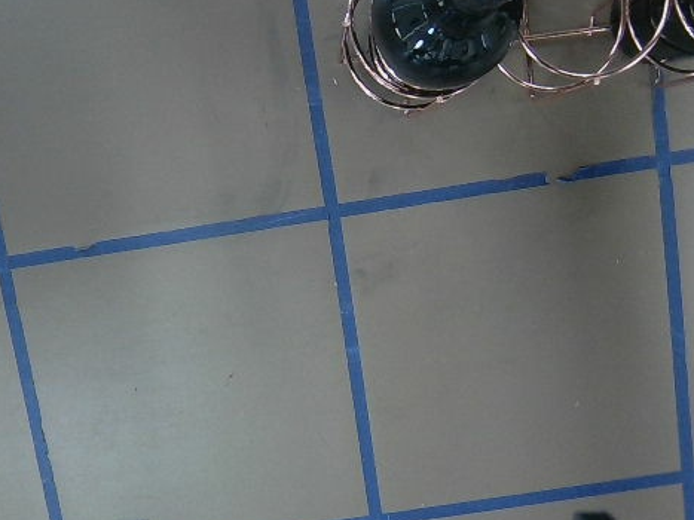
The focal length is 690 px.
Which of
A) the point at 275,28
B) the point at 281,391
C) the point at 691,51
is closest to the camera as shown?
the point at 691,51

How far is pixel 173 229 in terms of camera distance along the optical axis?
496mm

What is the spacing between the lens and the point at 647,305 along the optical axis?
1.703 feet

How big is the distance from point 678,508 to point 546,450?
0.114 meters

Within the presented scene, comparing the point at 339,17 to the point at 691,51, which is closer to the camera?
the point at 691,51

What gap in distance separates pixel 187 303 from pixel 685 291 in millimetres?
365

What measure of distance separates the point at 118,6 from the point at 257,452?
0.338 meters

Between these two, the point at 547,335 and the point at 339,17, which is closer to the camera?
the point at 339,17

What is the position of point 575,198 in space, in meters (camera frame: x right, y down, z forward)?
(0.163, -0.044, 0.507)

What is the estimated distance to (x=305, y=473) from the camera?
1.713ft

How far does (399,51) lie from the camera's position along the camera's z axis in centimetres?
32.9

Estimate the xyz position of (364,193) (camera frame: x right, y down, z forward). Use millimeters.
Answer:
(13, -47, 500)

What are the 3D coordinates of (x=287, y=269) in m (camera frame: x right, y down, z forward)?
(-0.044, 0.007, 0.504)

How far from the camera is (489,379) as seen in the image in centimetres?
52.0

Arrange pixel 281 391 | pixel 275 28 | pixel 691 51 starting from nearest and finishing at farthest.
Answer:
pixel 691 51
pixel 275 28
pixel 281 391

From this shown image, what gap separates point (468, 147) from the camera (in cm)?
50.0

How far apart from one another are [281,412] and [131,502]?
0.450ft

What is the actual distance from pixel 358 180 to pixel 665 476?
1.062 feet

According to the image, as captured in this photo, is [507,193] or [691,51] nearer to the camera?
[691,51]

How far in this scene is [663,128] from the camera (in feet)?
1.655

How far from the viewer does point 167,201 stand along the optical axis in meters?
0.493

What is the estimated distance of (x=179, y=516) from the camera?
0.522 meters

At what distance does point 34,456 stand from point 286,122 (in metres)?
0.316
